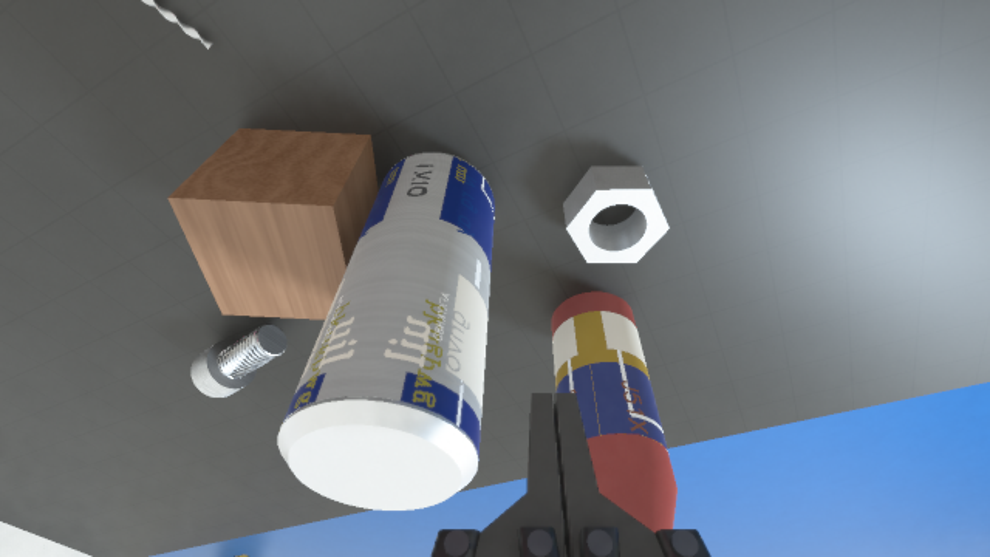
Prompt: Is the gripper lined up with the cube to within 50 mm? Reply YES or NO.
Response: NO

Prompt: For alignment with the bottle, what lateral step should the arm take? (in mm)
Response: right by 37

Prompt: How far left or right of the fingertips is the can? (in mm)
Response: left by 38

